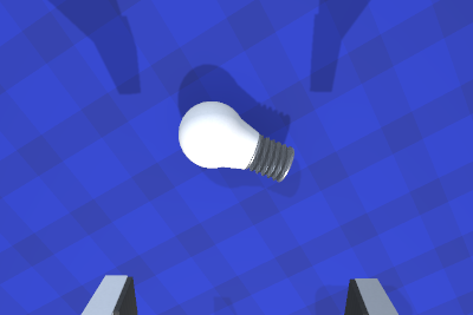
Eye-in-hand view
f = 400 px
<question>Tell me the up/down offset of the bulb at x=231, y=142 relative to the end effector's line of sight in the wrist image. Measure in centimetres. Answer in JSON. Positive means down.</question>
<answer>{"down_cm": -3.1}</answer>
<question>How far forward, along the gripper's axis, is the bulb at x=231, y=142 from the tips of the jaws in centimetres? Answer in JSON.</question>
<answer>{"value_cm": 5.6}</answer>
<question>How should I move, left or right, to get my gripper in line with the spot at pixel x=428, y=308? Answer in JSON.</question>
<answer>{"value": "right"}</answer>
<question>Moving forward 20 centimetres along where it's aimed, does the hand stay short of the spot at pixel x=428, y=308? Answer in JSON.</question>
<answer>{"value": false}</answer>
